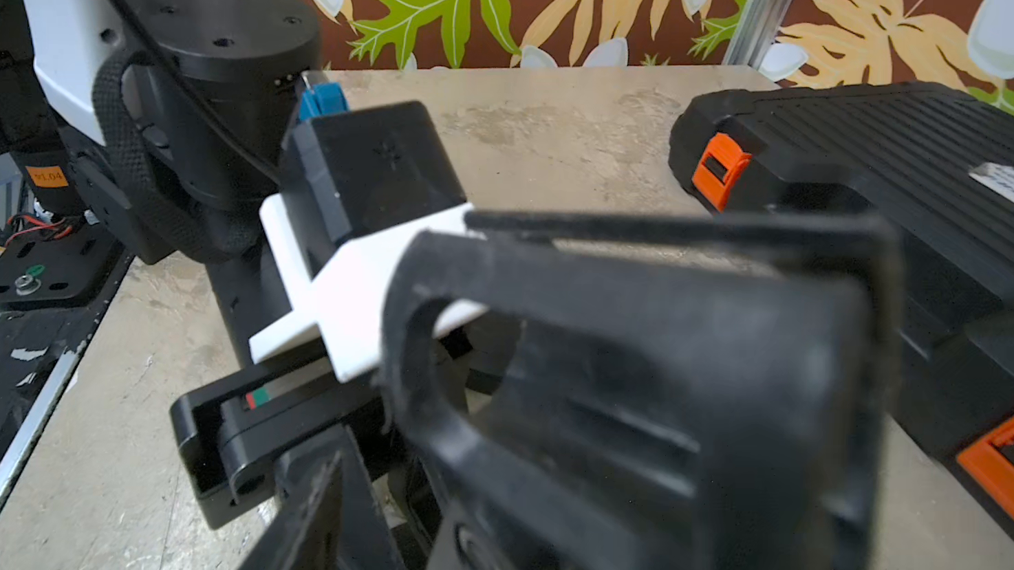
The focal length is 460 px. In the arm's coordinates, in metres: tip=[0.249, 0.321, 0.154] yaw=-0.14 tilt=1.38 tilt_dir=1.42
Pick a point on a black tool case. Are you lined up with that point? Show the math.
Black tool case: pixel (969, 243)
Where the gripper would land if lowered vertically: below the picture
Error right in the picture: about 0.304 m
Error up in the picture: about 0.160 m
Picture right, in the arm's axes = (cos(yaw), sin(yaw)) = (cos(-0.14), sin(-0.14)) = (0.990, -0.140)
Picture up, in the arm's axes = (-sin(yaw), cos(yaw)) = (0.140, 0.990)
Move = error right * picture right + error up * picture up = 0.304 * (0.990, -0.140) + 0.160 * (0.140, 0.990) = (0.323, 0.116) m
New position = tip + move = (0.249, 0.321) + (0.323, 0.116) = (0.572, 0.437) m
Distance to move = sqrt(0.323^2 + 0.116^2) = 0.343 m
Lined up (within 0.02 m)? 0.343 >= 0.02, so no
